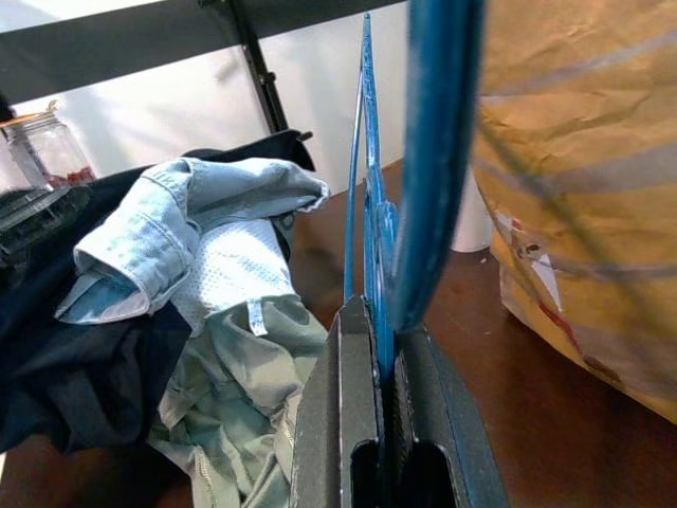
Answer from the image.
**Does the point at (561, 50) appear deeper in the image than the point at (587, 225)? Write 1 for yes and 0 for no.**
0

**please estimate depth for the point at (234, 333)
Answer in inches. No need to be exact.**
13 inches

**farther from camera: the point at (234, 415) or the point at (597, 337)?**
the point at (234, 415)

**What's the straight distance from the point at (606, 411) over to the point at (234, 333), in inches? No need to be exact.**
11 inches

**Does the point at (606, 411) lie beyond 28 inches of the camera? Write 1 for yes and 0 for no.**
0

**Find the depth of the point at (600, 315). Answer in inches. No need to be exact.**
10 inches

